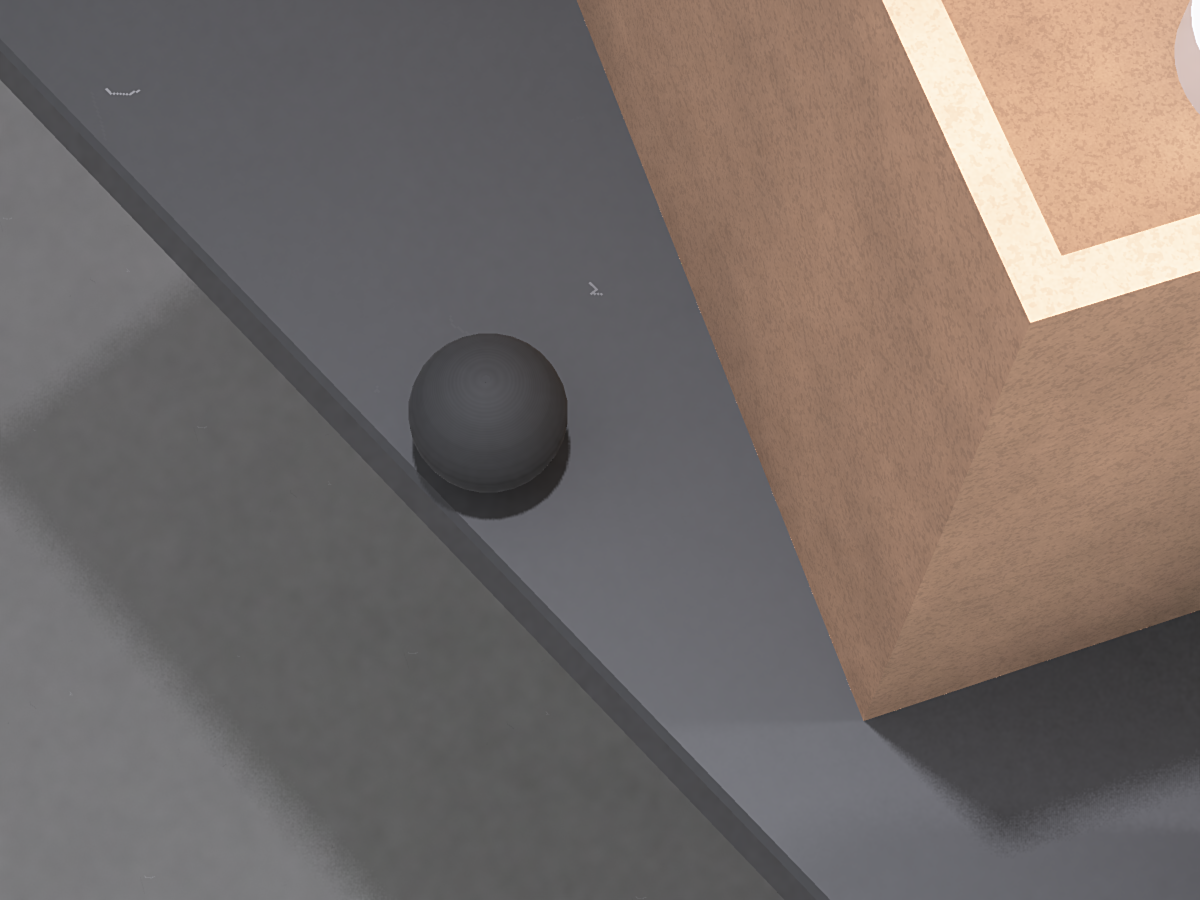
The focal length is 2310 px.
Prompt: How wide must the gripper open to fit around the ball at pixel (488, 412) (centimetres)?
Response: 3.9

